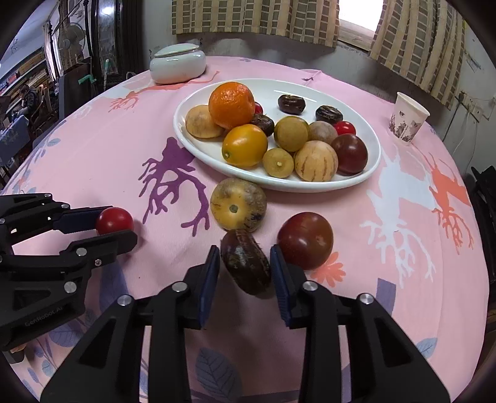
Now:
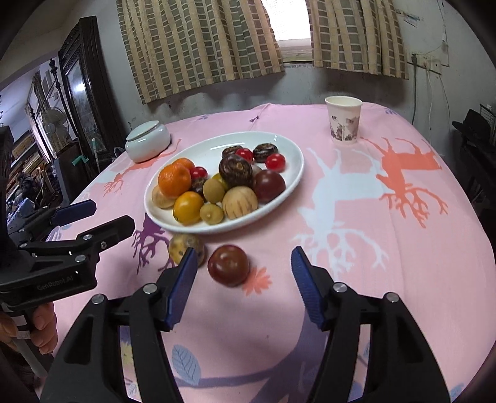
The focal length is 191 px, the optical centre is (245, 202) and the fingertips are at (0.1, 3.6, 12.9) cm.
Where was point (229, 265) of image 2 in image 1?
[317, 243]
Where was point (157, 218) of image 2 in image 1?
[196, 147]
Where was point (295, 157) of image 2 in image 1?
[366, 134]
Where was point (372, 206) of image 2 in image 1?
[426, 216]
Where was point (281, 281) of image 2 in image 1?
[355, 274]
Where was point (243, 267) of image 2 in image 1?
[329, 248]
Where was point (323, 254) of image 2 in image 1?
[390, 250]
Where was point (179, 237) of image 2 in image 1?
[237, 184]
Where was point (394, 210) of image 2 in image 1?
[441, 227]
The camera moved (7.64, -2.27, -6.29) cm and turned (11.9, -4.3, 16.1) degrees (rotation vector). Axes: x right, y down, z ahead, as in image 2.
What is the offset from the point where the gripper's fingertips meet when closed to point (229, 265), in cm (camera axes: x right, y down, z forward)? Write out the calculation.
Match in image 1: (317, 243)
Lens distortion: small
Corrected for the turn = (317, 243) rotated by (-11.9, 4.3, -16.1) degrees = (354, 262)
Parallax in x = 354 - 229 = 125 px
Pixels from centre = 354 - 245 = 109 px
Depth = (focal length * move right - pixels from centre * move ahead) / parallax = (191 * 7.64 - 109 * (-6.29)) / 125 = (1459.24 - (-685.61)) / 125 = 2144.85 / 125 = 17.2 cm
Right of the camera ≈ -1.5 cm
Down from the camera ≈ 5.9 cm
From the fingertips = (right, down, depth) - fingertips = (-1.5, 5.9, 17.2) - (0.1, 3.6, 12.9) = (-1.6, 2.3, 4.3) cm
Is that point where the fingertips would close? no
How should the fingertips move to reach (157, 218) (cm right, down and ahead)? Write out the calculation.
Match in image 1: (196, 147)
Lens distortion: too large to triangulate
Depth ≈ 23.4 cm
Right of the camera ≈ -11.7 cm
Down from the camera ≈ 2.1 cm
From the fingertips = (right, down, depth) - fingertips = (-11.7, 2.1, 23.4) - (0.1, 3.6, 12.9) = (-11.8, -1.5, 10.5) cm
Is that point where the fingertips would close? no
